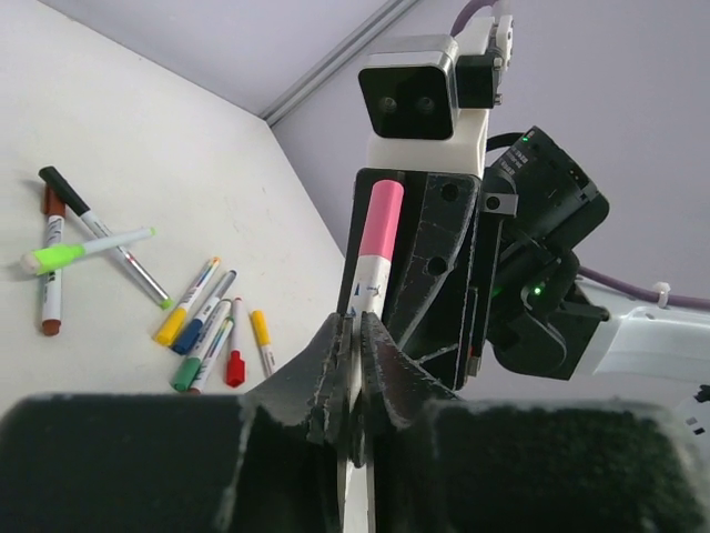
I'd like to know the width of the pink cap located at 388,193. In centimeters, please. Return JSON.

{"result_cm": 1}

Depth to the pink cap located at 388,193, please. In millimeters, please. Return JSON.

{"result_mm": 164}

